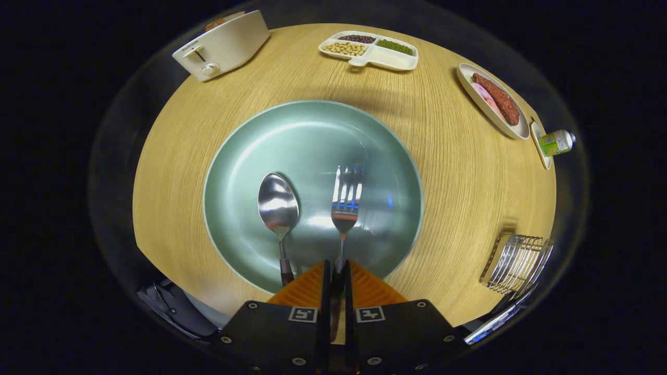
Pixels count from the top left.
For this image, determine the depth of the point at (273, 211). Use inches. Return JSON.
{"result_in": 6.3}
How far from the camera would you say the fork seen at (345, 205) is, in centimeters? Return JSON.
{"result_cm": 16.3}
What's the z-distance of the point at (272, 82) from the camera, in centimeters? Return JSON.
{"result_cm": 18.5}
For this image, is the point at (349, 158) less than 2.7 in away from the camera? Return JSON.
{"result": false}
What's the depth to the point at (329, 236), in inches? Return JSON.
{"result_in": 6.5}
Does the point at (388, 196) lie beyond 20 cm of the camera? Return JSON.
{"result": false}
